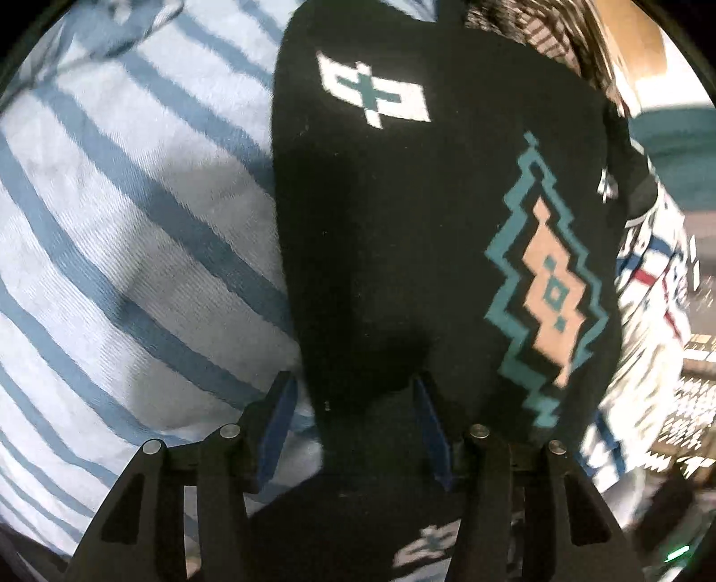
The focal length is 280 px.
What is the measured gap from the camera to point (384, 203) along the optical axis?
0.445ft

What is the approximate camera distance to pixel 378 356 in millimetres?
140

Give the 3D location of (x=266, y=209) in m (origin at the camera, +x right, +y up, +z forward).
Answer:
(-0.040, 0.042, 0.114)

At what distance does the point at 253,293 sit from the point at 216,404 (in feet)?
0.175

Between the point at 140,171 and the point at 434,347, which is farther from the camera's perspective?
the point at 434,347

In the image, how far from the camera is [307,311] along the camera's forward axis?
0.124 meters

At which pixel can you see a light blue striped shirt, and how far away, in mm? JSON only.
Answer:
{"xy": [134, 223], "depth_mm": 87}

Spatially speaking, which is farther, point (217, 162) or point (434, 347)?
point (434, 347)

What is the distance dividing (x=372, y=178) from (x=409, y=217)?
0.093 feet

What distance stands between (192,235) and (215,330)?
4.2 centimetres

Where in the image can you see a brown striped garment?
[550,49]

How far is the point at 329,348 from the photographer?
13.0cm

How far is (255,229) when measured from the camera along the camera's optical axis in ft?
0.371

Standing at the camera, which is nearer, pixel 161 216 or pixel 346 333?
pixel 161 216

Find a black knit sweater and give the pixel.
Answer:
[402, 250]

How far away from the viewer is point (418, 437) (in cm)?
15.3

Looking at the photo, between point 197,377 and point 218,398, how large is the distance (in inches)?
0.52

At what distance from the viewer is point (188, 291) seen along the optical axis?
101 mm

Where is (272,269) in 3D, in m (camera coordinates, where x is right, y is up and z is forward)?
(-0.037, 0.015, 0.117)

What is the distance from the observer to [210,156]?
101mm
